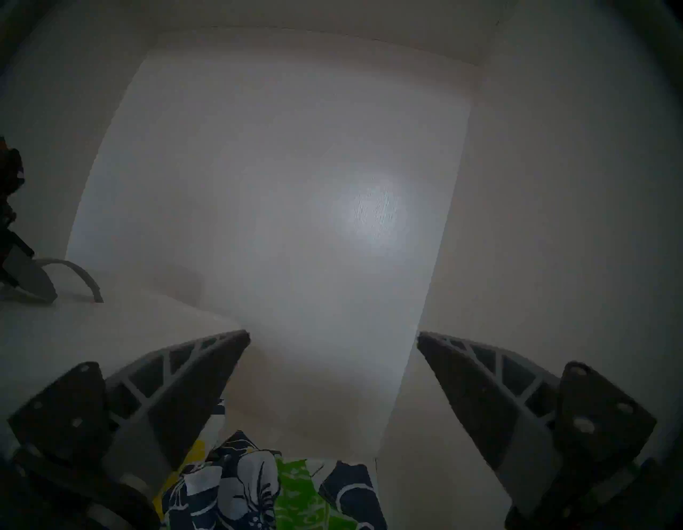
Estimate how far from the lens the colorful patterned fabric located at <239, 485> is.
182 mm

